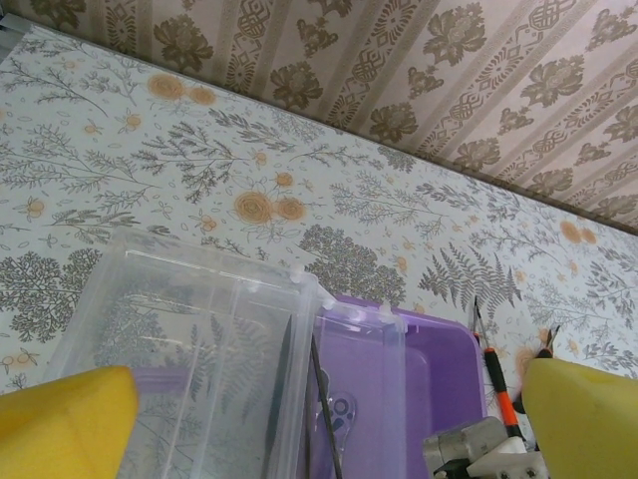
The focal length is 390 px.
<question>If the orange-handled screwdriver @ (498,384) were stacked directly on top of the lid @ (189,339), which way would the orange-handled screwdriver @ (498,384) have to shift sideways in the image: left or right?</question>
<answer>left</answer>
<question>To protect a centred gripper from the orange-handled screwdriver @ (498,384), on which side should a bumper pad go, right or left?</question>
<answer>right</answer>
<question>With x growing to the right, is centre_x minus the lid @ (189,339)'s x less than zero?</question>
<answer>no</answer>
